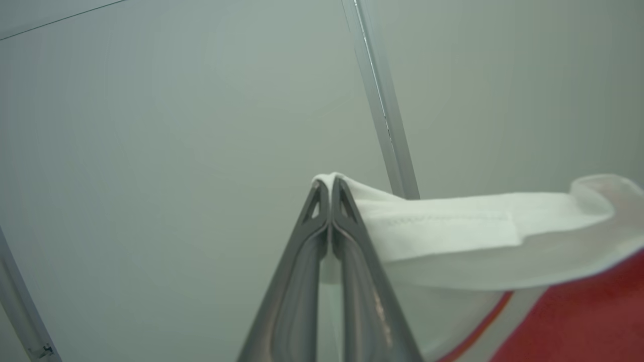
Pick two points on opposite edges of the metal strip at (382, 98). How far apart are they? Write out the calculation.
Real size ≈ 6.7 cm
Opposite edges: (368, 102), (395, 95)
Size in pixels = √((395 - 368)² + (102 - 95)²) = 28 px
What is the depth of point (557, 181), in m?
0.663
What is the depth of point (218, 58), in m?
0.514
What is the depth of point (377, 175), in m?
0.598
